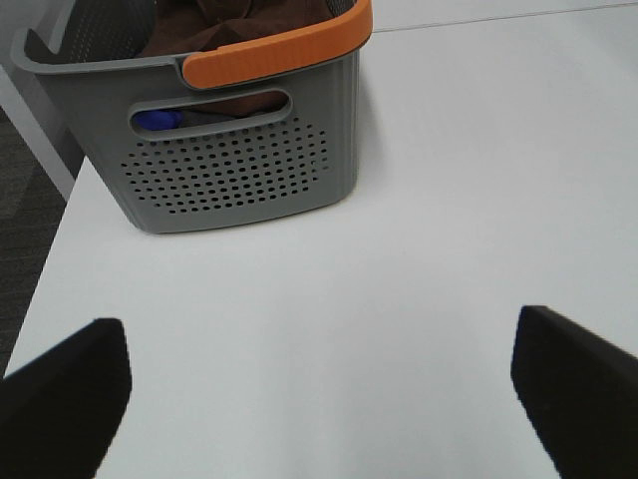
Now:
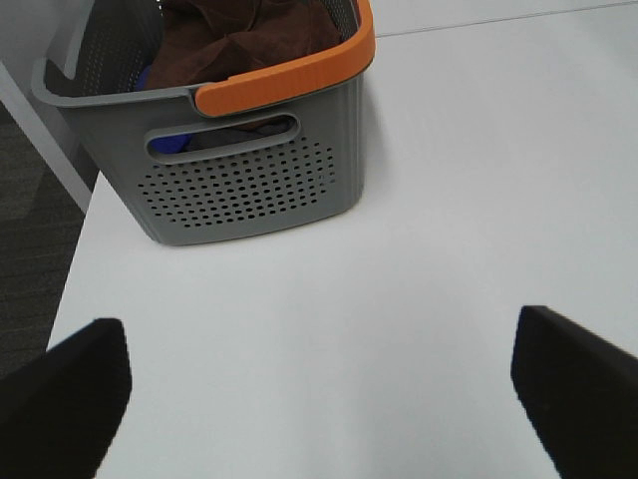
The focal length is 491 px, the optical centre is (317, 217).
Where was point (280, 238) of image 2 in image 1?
[270, 227]
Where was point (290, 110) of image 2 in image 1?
[282, 86]
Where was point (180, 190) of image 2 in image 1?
[166, 171]
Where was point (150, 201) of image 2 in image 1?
[133, 182]
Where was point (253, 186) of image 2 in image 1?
[242, 169]
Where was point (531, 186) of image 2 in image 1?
[530, 180]
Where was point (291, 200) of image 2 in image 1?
[282, 186]
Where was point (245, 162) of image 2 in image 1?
[234, 142]
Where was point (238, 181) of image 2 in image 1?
[227, 163]
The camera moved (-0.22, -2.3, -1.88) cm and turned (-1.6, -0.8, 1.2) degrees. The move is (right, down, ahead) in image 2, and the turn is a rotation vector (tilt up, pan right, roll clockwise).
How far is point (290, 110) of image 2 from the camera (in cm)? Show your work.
In image 1: (282, 86)
Lens distortion: small
Corrected for the turn = (282, 86) rotated by (1.6, 0.8, -1.2) degrees = (286, 72)
Parallax in y = 72 - 110 = -38 px
Pixels from centre = 72 - 217 = -145 px
Depth = (focal length × move down - pixels from centre × move ahead) / parallax = (491 × (-2.3) - (-145) × (-1.88)) / (-38) = (-1129.3 - 272.6) / (-38) = -1401.9 / (-38) = 36.9 cm
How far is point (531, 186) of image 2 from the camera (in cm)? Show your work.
In image 1: (530, 180)
Lens distortion: small
Corrected for the turn = (530, 180) rotated by (1.6, 0.8, -1.2) degrees = (538, 161)
Parallax in y = 161 - 186 = -25 px
Pixels from centre = 161 - 217 = -56 px
Depth = (focal length × move down - pixels from centre × move ahead) / parallax = (491 × (-2.3) - (-56) × (-1.88)) / (-25) = (-1129.3 - 105.28) / (-25) = -1234.58 / (-25) = 49.4 cm
